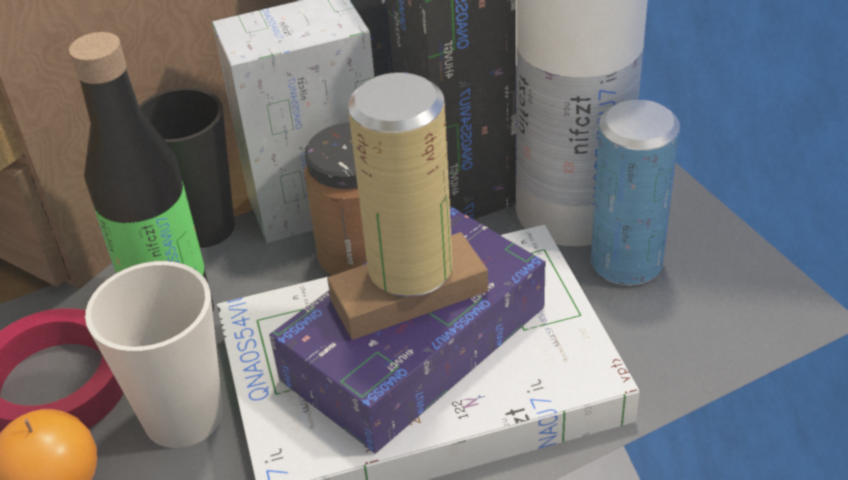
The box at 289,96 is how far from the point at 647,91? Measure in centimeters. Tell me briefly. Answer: I'd say 66.6 centimetres.
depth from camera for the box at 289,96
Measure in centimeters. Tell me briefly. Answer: Roughly 80.3 centimetres.
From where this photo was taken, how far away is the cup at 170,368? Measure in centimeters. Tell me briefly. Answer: The camera is 67.8 centimetres from the cup at 170,368.
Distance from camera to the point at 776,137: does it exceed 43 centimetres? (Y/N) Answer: Y.
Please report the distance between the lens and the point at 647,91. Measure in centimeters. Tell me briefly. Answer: Close to 135.5 centimetres.
